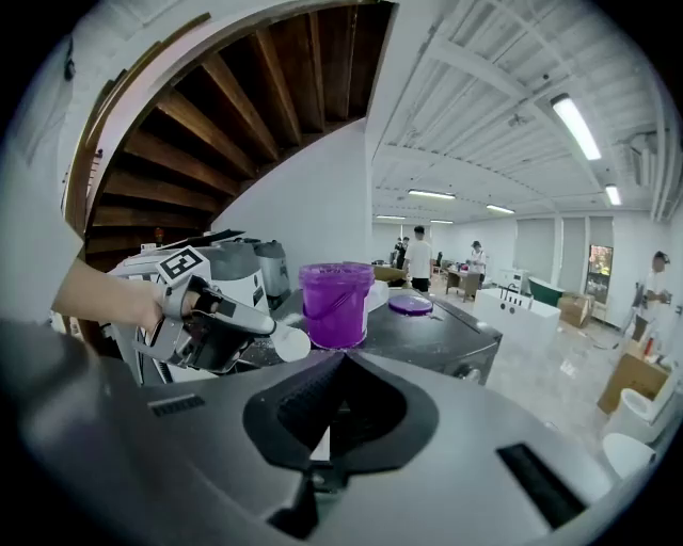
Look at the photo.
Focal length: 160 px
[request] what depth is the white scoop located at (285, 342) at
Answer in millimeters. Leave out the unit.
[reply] 205
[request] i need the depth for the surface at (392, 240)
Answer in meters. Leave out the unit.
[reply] 5.536
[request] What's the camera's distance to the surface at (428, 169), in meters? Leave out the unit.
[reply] 2.574
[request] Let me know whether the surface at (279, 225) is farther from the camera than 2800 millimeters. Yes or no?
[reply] No
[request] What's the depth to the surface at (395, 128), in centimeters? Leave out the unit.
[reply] 161.2
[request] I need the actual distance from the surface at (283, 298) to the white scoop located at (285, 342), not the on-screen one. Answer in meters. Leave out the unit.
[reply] 1.182
